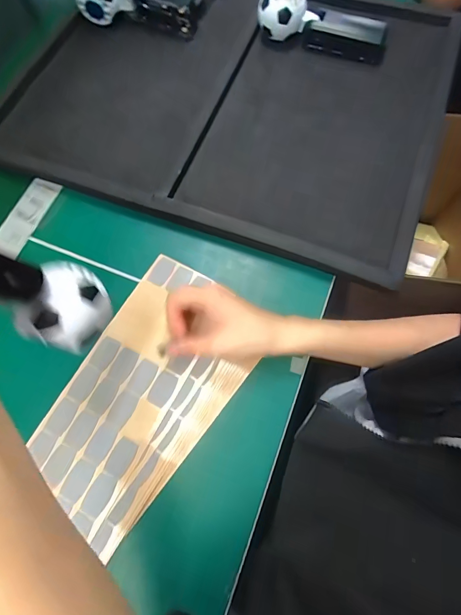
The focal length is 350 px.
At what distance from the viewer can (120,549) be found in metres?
0.32

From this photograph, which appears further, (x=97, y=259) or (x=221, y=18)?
(x=221, y=18)

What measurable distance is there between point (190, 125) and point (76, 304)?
0.31m

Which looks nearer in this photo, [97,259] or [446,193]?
[97,259]

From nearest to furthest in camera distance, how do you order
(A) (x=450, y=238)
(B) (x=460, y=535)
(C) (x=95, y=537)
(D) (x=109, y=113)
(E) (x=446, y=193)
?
(B) (x=460, y=535)
(C) (x=95, y=537)
(D) (x=109, y=113)
(E) (x=446, y=193)
(A) (x=450, y=238)

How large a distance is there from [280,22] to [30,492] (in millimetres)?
542

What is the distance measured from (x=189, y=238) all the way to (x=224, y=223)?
0.05 meters

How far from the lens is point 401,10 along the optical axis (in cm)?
41.8

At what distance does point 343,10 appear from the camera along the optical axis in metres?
0.42

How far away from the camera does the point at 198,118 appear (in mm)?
431

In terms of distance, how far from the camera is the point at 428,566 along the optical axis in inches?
6.31

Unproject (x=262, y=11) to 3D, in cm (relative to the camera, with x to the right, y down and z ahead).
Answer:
(4.2, -38.6, 40.3)

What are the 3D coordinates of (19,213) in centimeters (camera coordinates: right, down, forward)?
(-25.6, -11.7, 41.6)

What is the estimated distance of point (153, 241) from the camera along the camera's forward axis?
40.1cm

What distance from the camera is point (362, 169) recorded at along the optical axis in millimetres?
370

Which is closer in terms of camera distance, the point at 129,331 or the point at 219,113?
the point at 129,331

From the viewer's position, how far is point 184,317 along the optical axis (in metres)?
0.32

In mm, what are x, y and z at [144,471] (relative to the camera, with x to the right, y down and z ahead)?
(-77, 144, 335)

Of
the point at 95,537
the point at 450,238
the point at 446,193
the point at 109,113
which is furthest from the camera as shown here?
the point at 450,238

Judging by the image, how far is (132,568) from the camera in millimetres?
319

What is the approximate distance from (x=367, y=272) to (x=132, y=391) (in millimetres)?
261

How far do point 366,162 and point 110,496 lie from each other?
41.9 centimetres

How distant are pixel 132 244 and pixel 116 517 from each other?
265mm
